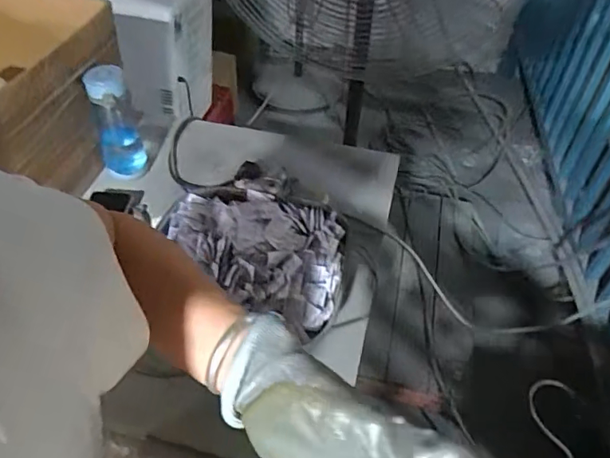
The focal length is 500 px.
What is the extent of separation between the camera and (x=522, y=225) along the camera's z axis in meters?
1.908

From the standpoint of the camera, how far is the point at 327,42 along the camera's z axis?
8.147 ft

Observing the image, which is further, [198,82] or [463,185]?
[463,185]

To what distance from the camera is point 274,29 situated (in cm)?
261.2

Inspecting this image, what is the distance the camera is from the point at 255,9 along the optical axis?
2.498 m

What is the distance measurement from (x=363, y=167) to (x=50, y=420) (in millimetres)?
906

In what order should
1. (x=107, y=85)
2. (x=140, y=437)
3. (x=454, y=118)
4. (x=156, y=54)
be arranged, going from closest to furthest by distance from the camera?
(x=140, y=437), (x=107, y=85), (x=156, y=54), (x=454, y=118)

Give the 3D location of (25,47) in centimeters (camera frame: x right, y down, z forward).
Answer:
(-59.3, -38.5, 104.9)

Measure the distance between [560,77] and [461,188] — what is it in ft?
2.226

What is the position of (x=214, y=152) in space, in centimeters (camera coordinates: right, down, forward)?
(-20.2, -17.0, 111.9)

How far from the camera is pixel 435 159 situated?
2298 mm

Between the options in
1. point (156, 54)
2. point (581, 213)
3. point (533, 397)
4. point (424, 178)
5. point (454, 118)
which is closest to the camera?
point (533, 397)

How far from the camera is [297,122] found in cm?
259.0

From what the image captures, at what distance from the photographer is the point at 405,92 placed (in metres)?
2.609

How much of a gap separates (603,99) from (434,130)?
74.4cm

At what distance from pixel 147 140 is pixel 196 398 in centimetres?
65.0

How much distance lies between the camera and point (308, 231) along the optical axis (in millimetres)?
815

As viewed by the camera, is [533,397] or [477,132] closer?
[533,397]

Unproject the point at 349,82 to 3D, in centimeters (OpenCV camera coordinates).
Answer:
(22.3, -73.4, 254.2)

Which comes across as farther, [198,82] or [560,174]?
[560,174]

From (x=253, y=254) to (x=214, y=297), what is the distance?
0.453 metres

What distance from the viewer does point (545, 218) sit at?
1.900 meters

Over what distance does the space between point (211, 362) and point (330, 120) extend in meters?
2.304
